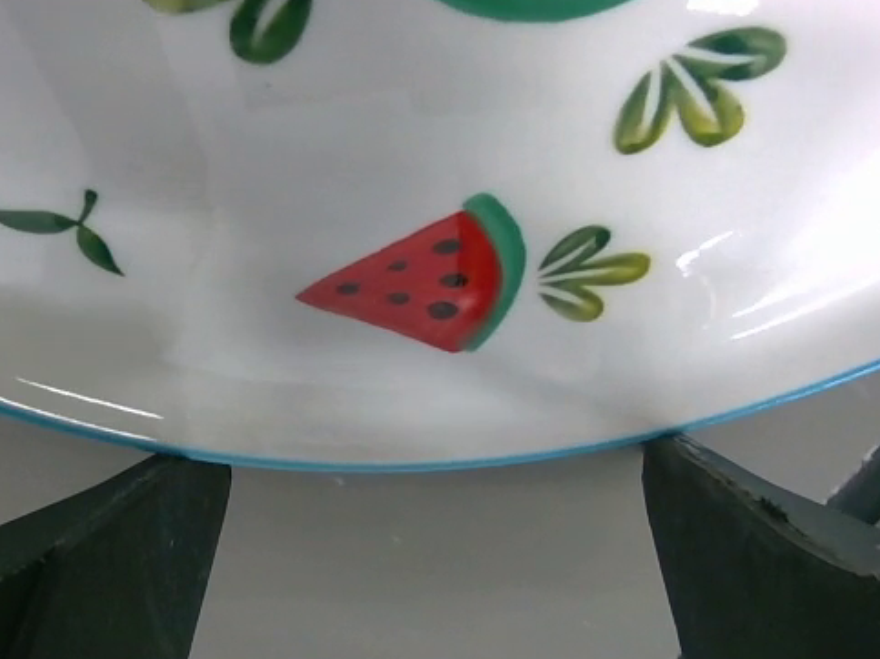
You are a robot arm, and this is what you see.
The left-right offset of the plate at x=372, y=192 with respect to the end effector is 0.9 cm left.
